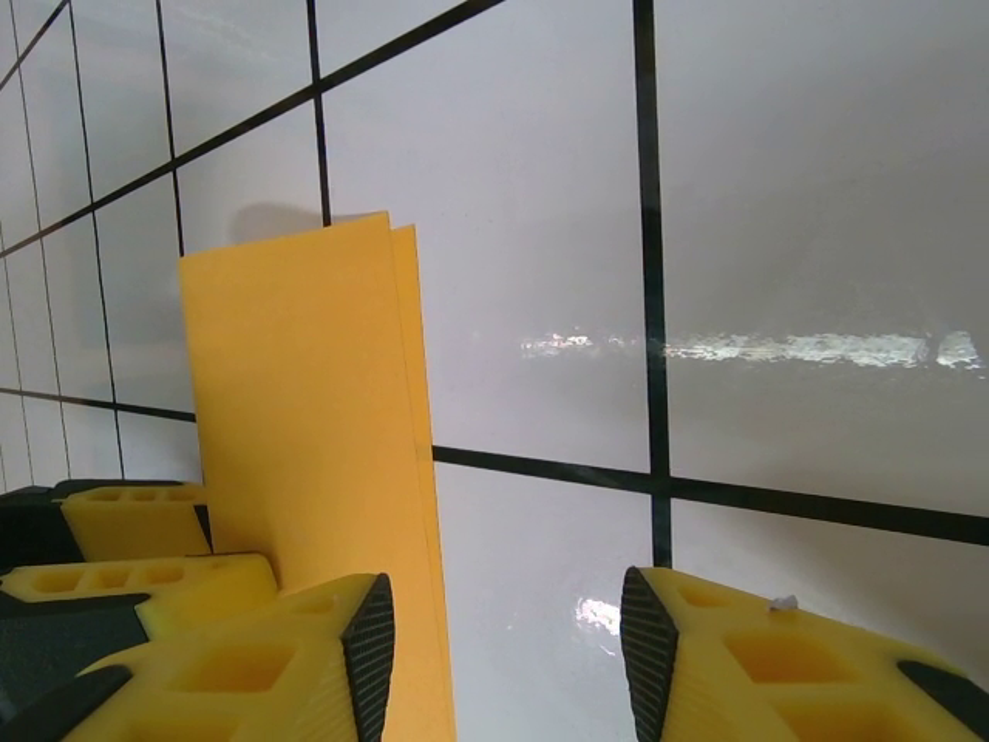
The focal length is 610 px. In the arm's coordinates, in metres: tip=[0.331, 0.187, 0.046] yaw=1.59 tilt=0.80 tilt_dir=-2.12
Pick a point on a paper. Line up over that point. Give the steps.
Paper: at (302, 402)
Going straight down, the gripper lands at: (626, 541)
Offset right in the picture: about -0.102 m
Offset up in the picture: about 0.023 m
Picture right, in the arm's axes = (cos(yaw), sin(yaw)) = (cos(1.59), sin(1.59)) = (-0.019, 1.000)
Picture up, in the arm's axes = (-sin(yaw), cos(yaw)) = (-1.000, -0.019)
Move = offset right * picture right + offset up * picture up = -0.102 * (-0.019, 1.000) + 0.023 * (-1.000, -0.019) = (-0.021, -0.102) m
New position = tip + move = (0.331, 0.187) + (-0.021, -0.102) = (0.310, 0.085) m
Length of the move = sqrt((-0.021)^2 + (-0.102)^2) = 0.104 m
Lined up before the move (within 0.02 m)? 0.104 >= 0.02, so no
